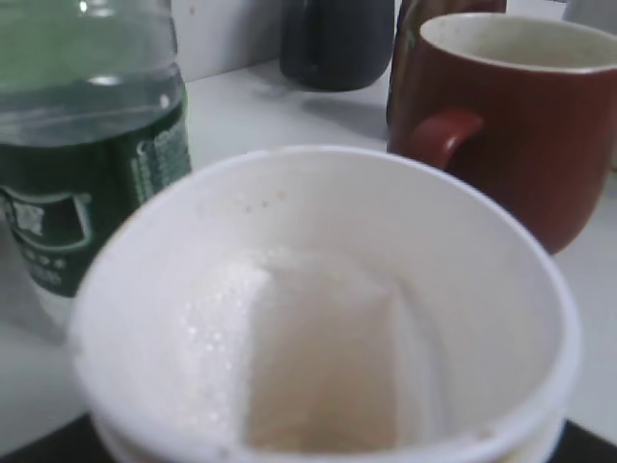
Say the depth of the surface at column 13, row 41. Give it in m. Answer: 0.110 meters
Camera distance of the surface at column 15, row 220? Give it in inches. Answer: 5.3 inches
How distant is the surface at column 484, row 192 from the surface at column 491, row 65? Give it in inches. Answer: 1.8 inches
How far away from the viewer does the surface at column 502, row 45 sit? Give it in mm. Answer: 215 millimeters
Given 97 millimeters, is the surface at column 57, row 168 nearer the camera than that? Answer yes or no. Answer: no
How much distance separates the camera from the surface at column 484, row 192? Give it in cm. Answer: 17.7 centimeters
